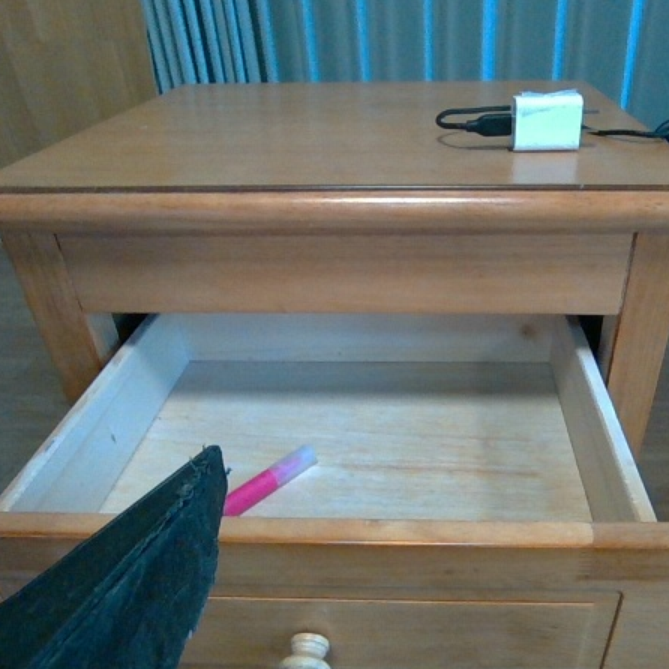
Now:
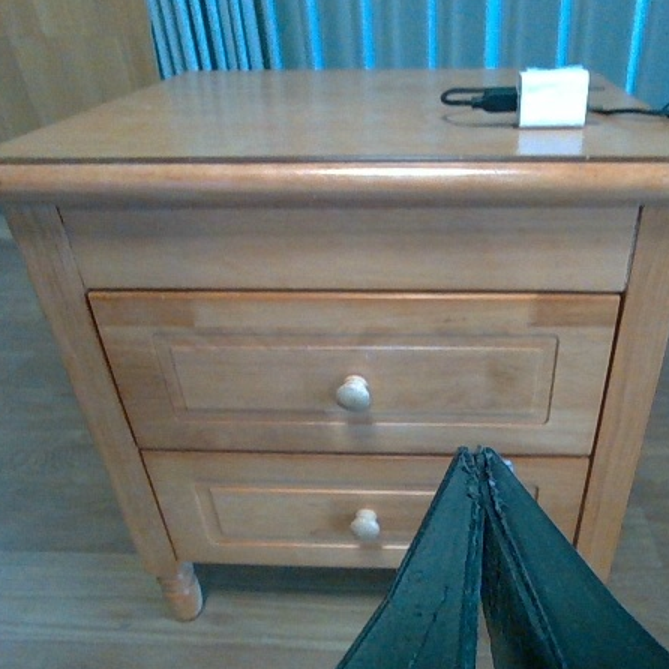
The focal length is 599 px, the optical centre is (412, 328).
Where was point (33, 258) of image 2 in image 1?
[32, 284]
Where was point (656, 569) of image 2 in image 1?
hidden
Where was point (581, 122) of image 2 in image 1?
[575, 144]
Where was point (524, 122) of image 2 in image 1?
[518, 145]
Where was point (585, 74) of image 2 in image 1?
[579, 97]
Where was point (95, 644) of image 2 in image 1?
hidden
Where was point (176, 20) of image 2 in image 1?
[172, 24]
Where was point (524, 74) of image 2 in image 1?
[518, 98]
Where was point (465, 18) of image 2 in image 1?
[462, 21]
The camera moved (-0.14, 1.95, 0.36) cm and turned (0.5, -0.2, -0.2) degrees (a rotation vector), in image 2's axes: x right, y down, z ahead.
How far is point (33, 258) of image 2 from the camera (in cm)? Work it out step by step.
Match in image 1: (32, 284)
Lens distortion: small
With the camera's turn undone = (32, 284) rotated by (-0.5, 0.2, 0.2) degrees = (35, 288)
Disparity in y = 288 - 258 = 30 px
Pixels from centre = 288 - 328 = -40 px
Depth = (focal length × move down - pixels from centre × move ahead) / disparity = (599 × 1.95 - (-40) × 0.36) / 30 = (1168.05 - (-14.4)) / 30 = 1182.45 / 30 = 39.4 cm
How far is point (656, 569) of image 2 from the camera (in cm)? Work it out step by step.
Match in image 1: hidden, so can't triangulate
Estimated depth ≈ 68.5 cm
